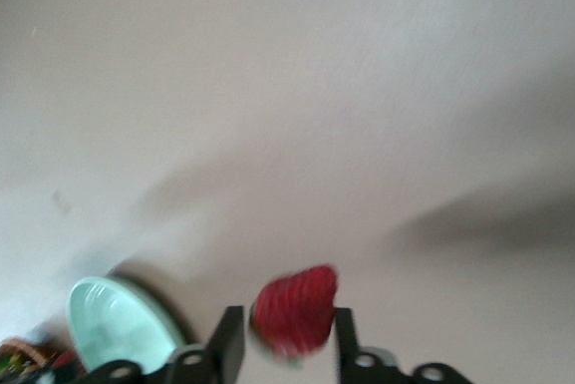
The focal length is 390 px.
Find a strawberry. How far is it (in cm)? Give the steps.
Pixel: (294, 311)
Edge pixels: (253, 328), (333, 303)
Size in the image = √((333 − 253)² + (328 − 303)²) = 84 px
Physical size ≈ 3.2 cm
Distance from the camera = focal length × physical size ÷ size in the image = 390 × 3.2 ÷ 84 = 14.9 cm
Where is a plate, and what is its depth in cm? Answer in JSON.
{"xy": [119, 322], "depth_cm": 46.9}
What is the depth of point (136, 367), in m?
0.110
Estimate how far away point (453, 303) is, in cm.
25.5
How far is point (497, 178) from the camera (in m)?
0.219
